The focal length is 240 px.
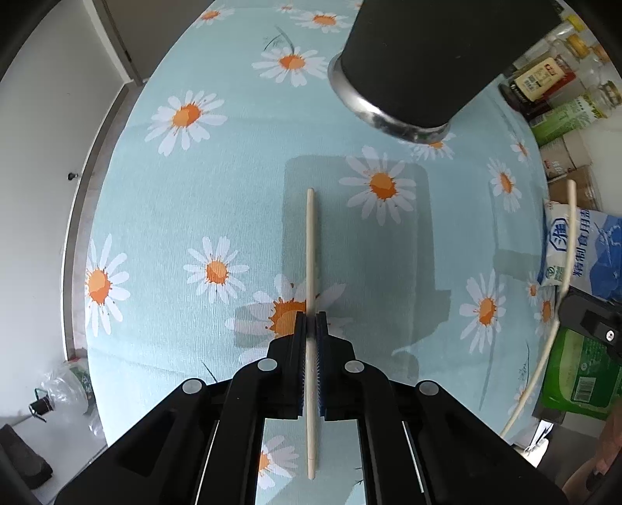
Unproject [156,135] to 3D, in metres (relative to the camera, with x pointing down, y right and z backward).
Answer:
(-0.089, -0.111, -0.128)

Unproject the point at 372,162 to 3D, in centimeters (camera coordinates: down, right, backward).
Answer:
(-6.6, 4.0, -15.1)

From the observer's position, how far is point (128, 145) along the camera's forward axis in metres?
0.123

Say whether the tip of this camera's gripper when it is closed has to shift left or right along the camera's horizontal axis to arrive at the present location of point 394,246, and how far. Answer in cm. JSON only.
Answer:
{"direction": "right", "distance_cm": 5.2}

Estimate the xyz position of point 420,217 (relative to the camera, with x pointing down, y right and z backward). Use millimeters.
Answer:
(-29, 74, -152)

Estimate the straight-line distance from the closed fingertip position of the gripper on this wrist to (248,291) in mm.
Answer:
40

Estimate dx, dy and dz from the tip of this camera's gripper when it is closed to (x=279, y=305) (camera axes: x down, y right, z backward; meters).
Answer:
(-0.010, -0.018, -0.001)

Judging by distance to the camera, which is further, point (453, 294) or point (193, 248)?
point (453, 294)

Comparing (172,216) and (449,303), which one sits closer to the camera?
(172,216)

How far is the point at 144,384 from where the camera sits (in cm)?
11.1

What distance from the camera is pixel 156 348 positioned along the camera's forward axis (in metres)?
0.116

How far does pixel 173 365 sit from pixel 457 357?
196 mm

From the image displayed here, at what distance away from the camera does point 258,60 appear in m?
0.146

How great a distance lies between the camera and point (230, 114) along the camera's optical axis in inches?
5.43

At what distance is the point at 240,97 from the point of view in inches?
5.52

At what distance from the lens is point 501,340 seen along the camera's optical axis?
0.158m

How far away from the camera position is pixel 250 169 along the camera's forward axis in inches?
5.38

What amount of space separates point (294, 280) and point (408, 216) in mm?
87

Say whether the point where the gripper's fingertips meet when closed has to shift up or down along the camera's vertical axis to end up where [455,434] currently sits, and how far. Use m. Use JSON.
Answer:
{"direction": "down", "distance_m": 0.017}

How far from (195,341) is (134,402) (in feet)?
0.244

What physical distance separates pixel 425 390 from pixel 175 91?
240 mm

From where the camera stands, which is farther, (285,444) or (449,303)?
(449,303)

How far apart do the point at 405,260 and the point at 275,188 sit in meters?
0.093

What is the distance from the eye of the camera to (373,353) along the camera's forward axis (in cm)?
13.8

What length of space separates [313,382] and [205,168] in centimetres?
14.6
